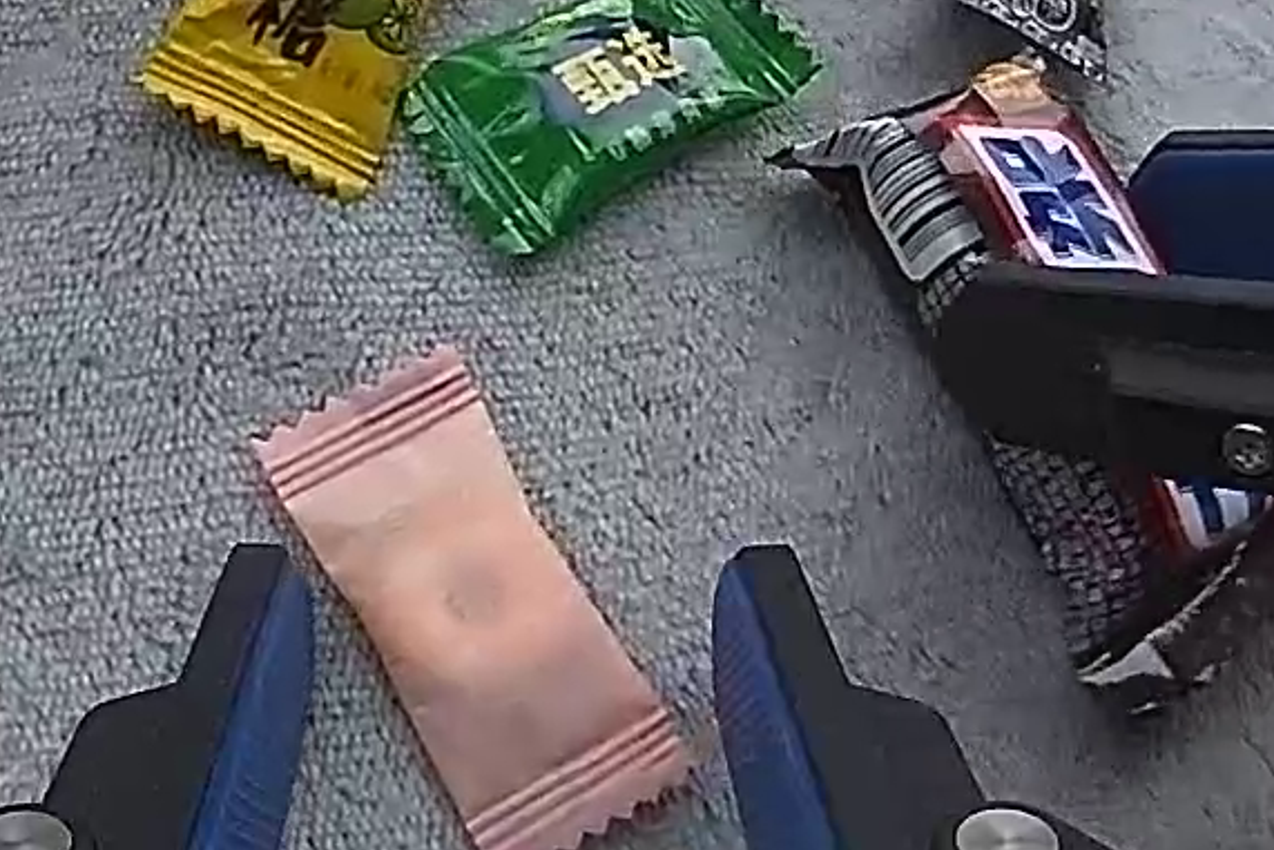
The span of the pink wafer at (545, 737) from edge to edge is 2 centimeters.
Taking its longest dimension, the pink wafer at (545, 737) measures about 5 centimeters.
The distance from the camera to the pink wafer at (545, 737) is 12 centimeters.
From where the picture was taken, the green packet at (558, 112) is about 15 centimeters away.
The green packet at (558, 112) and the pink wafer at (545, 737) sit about 7 centimeters from each other.
